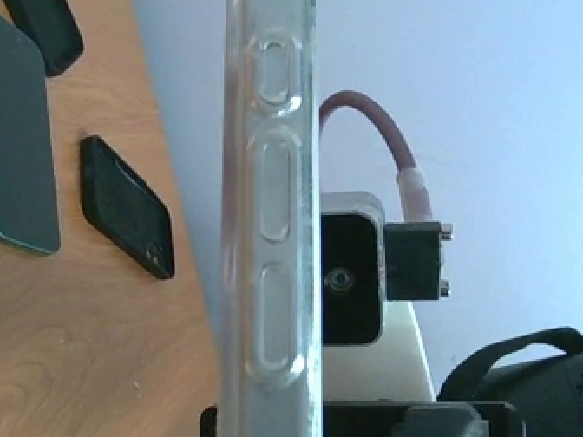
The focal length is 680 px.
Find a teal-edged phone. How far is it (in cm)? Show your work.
Location: (6, 58)
Edge pixels: (1, 15), (23, 249)
Span in the image = √((23 - 1)² + (249 - 15)²) = 235 px
Real span ≈ 15.0 cm
Distance = focal length × real span / span in the image = 680 × 15.0 / 235 = 43.4 cm
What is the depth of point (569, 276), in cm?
71.4
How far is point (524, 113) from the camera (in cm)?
68.9
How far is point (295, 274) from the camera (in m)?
0.074
